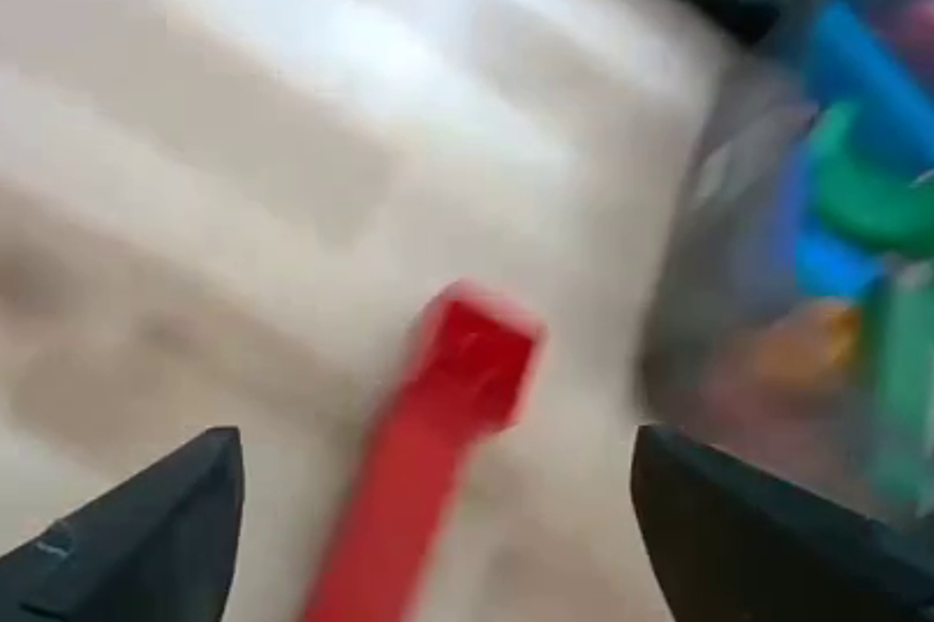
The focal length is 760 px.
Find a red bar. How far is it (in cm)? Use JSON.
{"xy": [412, 482], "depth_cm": 20.3}
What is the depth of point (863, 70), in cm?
27.0
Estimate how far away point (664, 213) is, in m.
0.278
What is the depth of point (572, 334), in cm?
25.0
